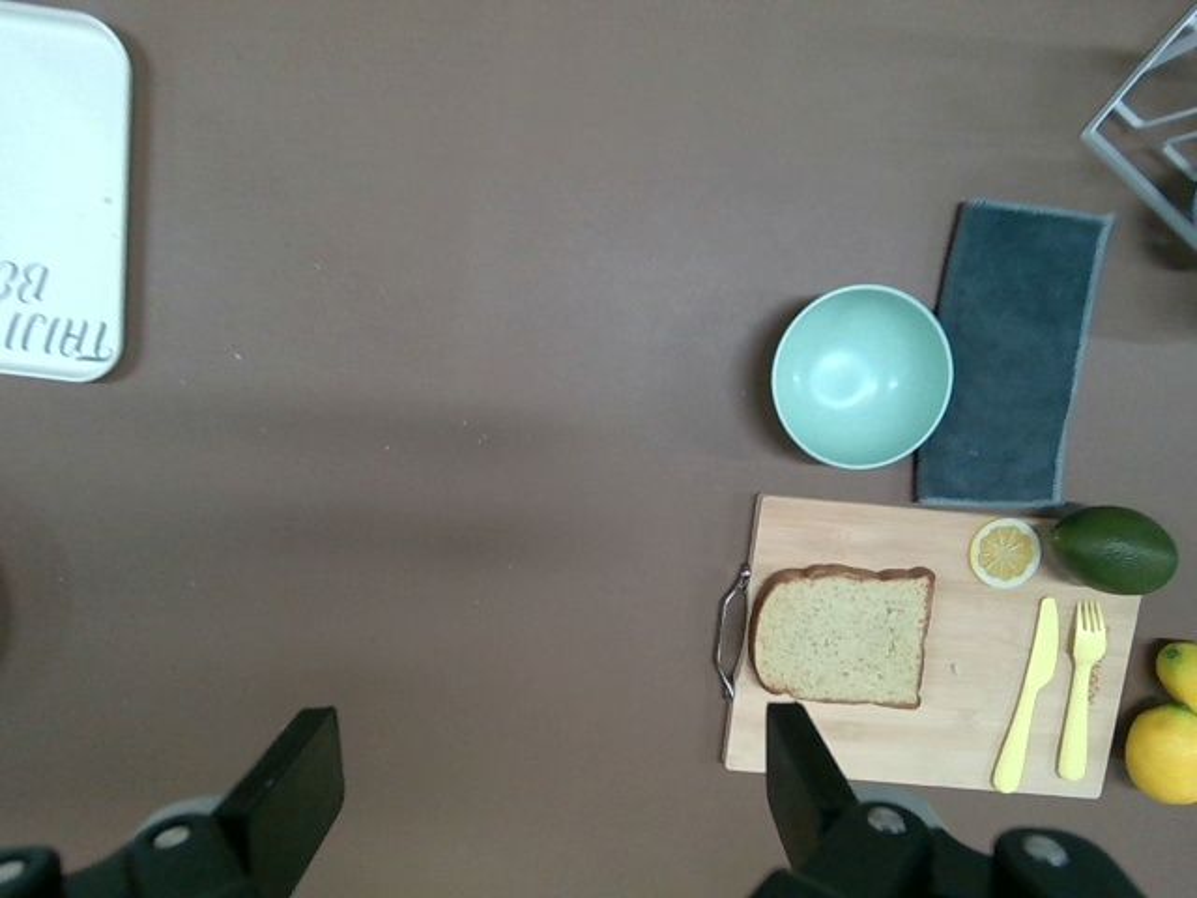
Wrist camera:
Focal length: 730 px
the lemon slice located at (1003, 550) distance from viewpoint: 58.4 centimetres
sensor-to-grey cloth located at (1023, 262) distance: 56.4 centimetres
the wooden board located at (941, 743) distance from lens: 60.9 centimetres
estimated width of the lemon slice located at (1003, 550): 5.7 centimetres
